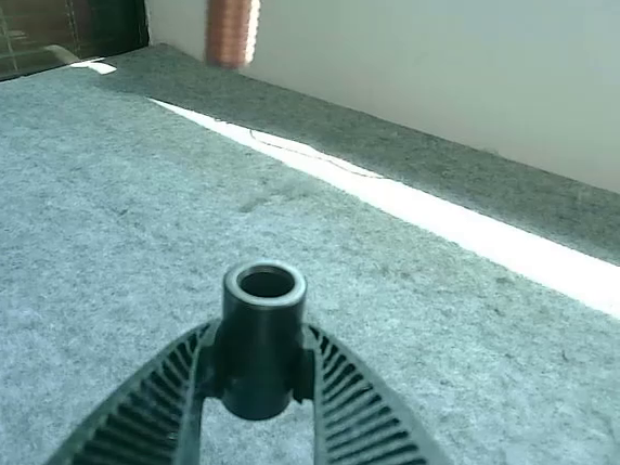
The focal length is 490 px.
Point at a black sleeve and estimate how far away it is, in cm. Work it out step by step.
Location: (263, 337)
Edge pixels: (248, 418), (270, 262)
Size in pixels = sqrt((270 - 248)^2 + (418 - 262)^2) = 158 px
Real size ≈ 3.9 cm
Distance = focal length * real size / size in pixels = 490 * 3.9 / 158 = 12.1 cm
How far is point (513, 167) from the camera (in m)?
0.451
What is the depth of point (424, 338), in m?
0.283
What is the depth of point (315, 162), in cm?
45.4
